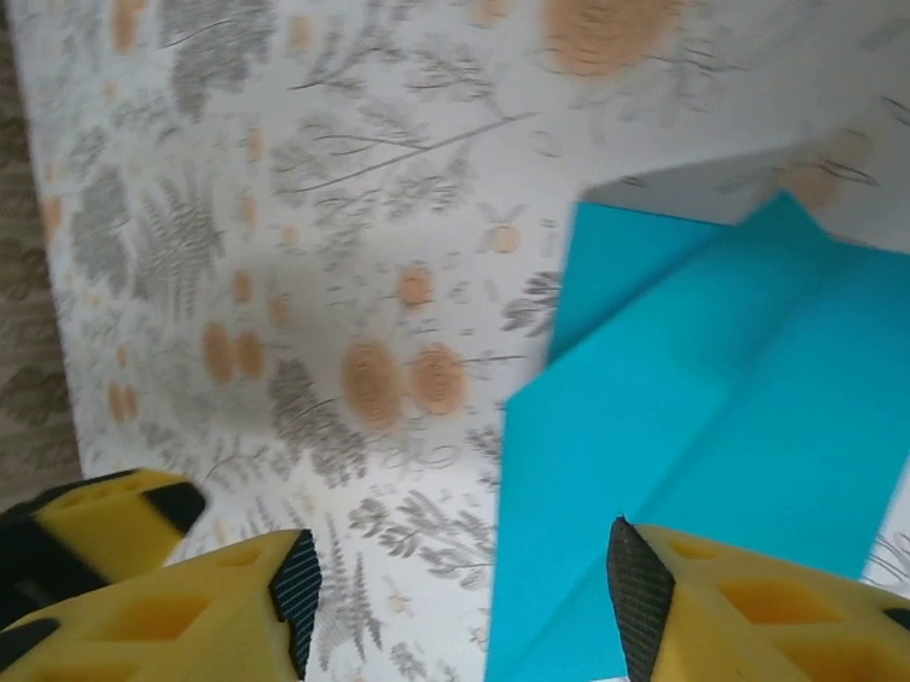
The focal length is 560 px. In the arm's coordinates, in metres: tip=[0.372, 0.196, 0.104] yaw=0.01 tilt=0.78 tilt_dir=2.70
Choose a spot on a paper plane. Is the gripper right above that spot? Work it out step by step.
Paper plane: at (683, 426)
Going straight down, the gripper lands at: (673, 430)
Offset right in the image ≈ 0.003 m
Offset up in the image ≈ 0.001 m
Image right, in the arm's axes = (cos(yaw), sin(yaw)) = (cos(0.01), sin(0.01)) = (1.000, 0.010)
Image up, in the arm's axes = (-sin(yaw), cos(yaw)) = (-0.010, 1.000)
Move = offset right × image right + offset up × image up = 0.003 × (1.000, 0.010) + 0.001 × (-0.010, 1.000) = (0.003, 0.001) m
Target = tip + move = (0.372, 0.196) + (0.003, 0.001) = (0.375, 0.197) m
Length of the move = √(0.003² + 0.001²) = 0.003 m
Lined up (within 0.02 m)? 0.003 < 0.02, so yes
